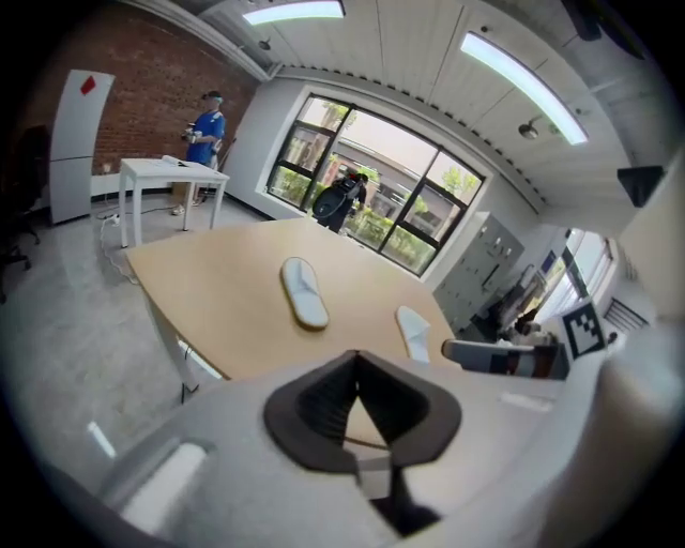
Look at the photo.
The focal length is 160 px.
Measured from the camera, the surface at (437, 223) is 233 centimetres away.
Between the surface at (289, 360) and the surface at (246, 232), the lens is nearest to the surface at (289, 360).
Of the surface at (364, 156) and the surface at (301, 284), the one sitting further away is the surface at (364, 156).
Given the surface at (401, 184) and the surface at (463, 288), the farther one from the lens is the surface at (401, 184).
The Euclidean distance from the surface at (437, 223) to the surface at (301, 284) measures 261 centimetres.
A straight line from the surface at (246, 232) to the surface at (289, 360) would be 44 centimetres long.
